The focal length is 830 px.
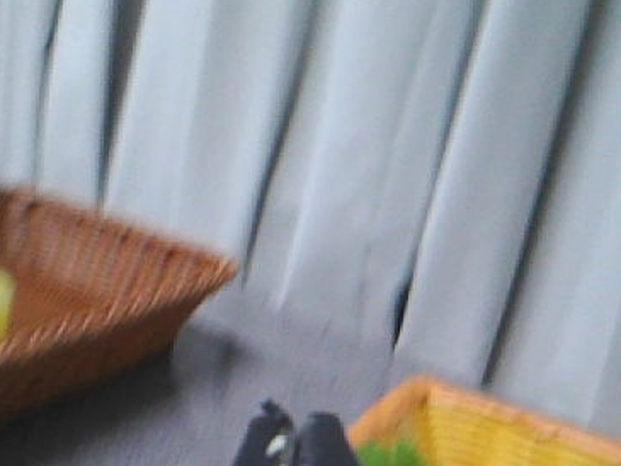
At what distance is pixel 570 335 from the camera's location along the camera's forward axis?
0.652 metres

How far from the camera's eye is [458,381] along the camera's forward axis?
2.223ft

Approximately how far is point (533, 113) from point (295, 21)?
0.227 metres

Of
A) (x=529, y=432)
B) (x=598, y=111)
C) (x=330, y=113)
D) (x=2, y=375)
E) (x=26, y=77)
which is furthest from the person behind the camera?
(x=26, y=77)

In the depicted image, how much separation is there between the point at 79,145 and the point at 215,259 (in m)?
0.303

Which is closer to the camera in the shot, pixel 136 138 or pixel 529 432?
pixel 529 432

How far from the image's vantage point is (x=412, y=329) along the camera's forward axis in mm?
695

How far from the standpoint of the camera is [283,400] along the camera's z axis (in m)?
0.566

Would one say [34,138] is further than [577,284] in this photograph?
Yes

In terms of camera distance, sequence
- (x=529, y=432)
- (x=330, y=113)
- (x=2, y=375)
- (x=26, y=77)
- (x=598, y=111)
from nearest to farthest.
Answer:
(x=2, y=375)
(x=529, y=432)
(x=598, y=111)
(x=330, y=113)
(x=26, y=77)

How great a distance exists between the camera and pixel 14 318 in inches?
22.47

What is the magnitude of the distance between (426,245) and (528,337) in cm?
11.0

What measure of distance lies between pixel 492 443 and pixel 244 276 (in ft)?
1.226

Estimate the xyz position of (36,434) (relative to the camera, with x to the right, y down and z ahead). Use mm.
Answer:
(-151, 111, 456)

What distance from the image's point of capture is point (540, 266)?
26.24 inches

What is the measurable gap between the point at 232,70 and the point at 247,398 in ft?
1.060

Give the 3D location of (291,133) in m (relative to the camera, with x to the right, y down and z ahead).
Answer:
(-0.017, -0.091, 0.761)

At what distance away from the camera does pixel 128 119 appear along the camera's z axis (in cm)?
81.2

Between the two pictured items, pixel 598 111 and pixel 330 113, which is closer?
pixel 598 111

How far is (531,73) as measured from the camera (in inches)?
24.60

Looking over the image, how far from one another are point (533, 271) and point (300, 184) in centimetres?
21.9

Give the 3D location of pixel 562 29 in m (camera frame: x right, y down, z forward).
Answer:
(0.184, -0.149, 0.618)

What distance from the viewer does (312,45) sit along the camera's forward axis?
0.744 metres
